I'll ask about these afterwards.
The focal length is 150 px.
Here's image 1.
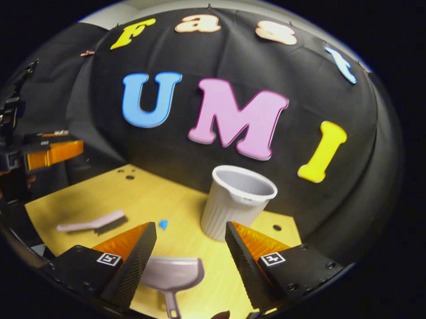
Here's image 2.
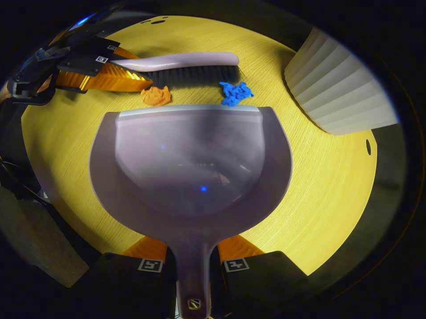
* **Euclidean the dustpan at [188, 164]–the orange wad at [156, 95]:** 11.7 cm
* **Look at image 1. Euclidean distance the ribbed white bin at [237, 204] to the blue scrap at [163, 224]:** 27.4 cm
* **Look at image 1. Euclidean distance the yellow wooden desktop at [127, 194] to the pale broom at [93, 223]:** 26.9 cm
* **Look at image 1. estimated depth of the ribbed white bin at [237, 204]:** 33.0 cm
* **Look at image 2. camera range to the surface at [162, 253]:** 7.6 cm
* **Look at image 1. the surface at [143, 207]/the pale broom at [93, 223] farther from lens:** the surface at [143, 207]
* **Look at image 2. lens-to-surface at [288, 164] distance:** 12.7 cm
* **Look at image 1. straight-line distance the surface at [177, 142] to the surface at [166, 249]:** 48.0 cm
